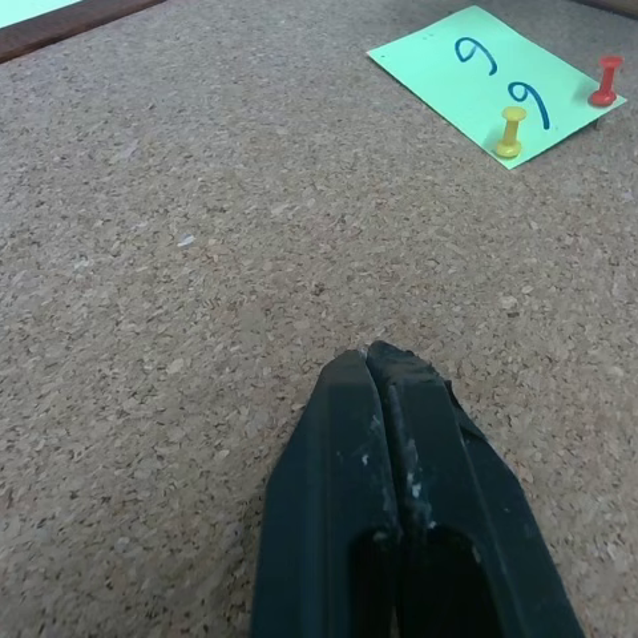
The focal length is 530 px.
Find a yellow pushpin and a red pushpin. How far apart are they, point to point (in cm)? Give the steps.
Yellow pushpin: pixel (509, 129), depth ≈ 15.2 cm
Red pushpin: pixel (605, 83), depth ≈ 16.8 cm
Offset across the image ≈ 4.3 cm
Depth offset = 16.8 - 15.2 = 1.6 cm
Straight-line distance = √(offset across the image² + depth offset²) = √(4.3² + 1.6²) = 4.6 cm
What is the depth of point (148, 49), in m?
0.185
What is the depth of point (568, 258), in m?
0.131
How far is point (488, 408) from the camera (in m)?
0.102
